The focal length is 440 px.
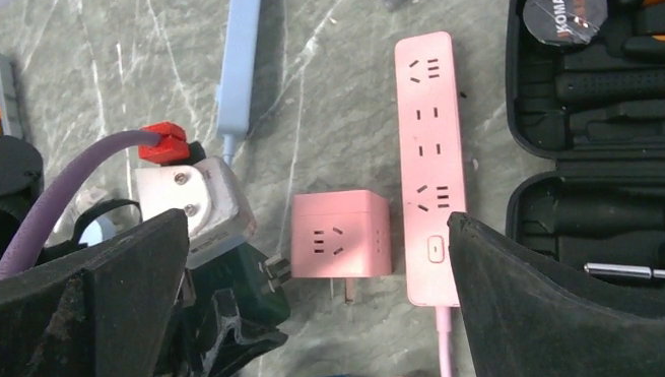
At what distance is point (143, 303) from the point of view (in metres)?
0.12

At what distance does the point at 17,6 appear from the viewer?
60.1 centimetres

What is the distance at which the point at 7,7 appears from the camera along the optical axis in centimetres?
61.2

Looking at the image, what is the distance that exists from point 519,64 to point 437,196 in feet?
0.37

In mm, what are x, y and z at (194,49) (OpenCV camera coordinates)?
(-147, -148, 462)

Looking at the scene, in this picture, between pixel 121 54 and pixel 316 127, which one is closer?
pixel 316 127

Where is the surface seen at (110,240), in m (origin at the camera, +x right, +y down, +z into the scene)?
(-0.057, 0.013, 0.114)

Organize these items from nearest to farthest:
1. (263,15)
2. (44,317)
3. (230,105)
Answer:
(44,317) < (230,105) < (263,15)

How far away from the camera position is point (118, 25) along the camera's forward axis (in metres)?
0.51

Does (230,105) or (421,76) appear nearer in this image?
(421,76)

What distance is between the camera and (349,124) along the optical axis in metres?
0.38

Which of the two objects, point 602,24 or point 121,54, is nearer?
point 602,24

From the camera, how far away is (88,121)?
1.661ft

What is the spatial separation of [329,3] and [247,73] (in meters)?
0.10

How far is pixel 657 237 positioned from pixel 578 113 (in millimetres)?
91

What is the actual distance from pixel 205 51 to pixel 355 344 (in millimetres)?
324

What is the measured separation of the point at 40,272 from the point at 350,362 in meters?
0.29

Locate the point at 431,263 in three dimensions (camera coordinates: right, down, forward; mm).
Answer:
(69, 52, 308)

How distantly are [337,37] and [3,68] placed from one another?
1.526 ft

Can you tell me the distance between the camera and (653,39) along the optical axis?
278 millimetres

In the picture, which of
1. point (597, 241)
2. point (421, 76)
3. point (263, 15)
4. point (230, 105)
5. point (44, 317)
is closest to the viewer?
point (44, 317)

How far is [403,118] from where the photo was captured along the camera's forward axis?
0.33 m

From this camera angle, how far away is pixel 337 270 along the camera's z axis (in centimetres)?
30.0
